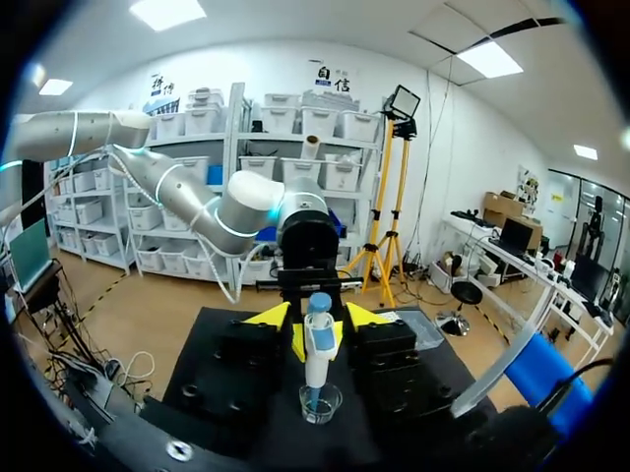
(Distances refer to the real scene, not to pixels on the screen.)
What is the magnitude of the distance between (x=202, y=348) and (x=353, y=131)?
161.3cm

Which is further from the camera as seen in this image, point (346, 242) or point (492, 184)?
point (492, 184)

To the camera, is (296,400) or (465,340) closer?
(296,400)

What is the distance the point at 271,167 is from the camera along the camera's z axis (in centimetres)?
150.2

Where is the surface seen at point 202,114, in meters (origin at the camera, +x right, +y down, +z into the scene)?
(-0.963, -0.959, 1.316)

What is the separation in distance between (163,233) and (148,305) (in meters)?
0.689

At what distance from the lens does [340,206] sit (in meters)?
2.198

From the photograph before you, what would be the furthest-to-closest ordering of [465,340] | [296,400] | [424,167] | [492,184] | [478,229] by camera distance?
1. [492,184]
2. [424,167]
3. [478,229]
4. [465,340]
5. [296,400]

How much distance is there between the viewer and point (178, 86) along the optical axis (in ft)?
4.894

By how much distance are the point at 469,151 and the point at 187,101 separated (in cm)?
331.2

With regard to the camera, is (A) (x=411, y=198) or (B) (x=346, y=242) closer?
(B) (x=346, y=242)

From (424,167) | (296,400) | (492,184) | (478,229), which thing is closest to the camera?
(296,400)

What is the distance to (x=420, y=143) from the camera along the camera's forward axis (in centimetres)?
206.1

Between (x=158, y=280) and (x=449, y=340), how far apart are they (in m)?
2.785

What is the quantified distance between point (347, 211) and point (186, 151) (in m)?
1.855

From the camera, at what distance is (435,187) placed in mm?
2256

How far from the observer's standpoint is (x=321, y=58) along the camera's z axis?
5.368 feet

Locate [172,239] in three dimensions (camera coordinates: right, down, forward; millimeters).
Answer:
(-1540, 92, 1791)

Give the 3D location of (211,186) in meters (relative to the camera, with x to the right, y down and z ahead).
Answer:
(-0.857, -0.353, 1.465)

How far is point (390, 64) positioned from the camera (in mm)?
1712

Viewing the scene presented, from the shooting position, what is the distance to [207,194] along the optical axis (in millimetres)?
379

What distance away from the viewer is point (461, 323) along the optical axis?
141.5 centimetres

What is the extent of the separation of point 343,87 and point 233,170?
141.2 cm
